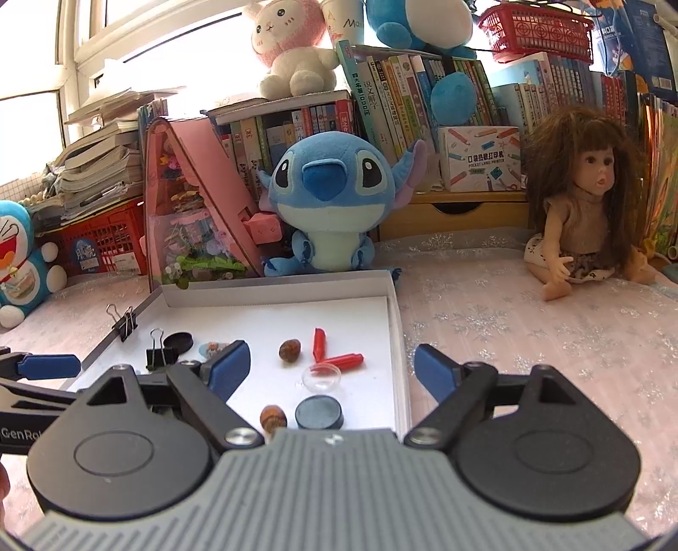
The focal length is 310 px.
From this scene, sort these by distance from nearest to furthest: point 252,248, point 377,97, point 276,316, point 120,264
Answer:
point 276,316 < point 252,248 < point 377,97 < point 120,264

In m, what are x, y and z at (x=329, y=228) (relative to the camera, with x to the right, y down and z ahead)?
(-0.005, -0.046, 0.347)

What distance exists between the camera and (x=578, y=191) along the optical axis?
0.298m

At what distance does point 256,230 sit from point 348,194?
13.5 cm

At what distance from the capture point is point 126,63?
0.550 m

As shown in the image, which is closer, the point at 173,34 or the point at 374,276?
the point at 374,276

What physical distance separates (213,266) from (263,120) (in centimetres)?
23.6

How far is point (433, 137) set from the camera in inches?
17.52

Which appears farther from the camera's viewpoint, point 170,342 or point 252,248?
point 252,248

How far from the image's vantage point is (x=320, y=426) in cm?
19.4

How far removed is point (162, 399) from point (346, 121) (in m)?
0.404

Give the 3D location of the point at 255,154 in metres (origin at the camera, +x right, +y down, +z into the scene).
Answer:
(-0.122, -0.178, 0.456)

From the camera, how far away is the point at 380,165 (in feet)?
1.114

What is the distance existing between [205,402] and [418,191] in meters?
0.424

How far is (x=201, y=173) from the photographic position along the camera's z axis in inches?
13.14

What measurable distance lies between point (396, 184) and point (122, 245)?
0.474 m

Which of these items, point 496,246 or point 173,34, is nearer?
point 496,246

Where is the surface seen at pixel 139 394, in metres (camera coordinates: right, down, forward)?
(-0.049, 0.032, 0.064)

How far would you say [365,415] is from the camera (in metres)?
0.211

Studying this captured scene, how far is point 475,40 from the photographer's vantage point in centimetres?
43.1

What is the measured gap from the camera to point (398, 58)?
0.402 meters

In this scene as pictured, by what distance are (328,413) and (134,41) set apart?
0.881 meters

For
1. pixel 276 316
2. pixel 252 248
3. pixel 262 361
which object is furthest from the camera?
pixel 252 248
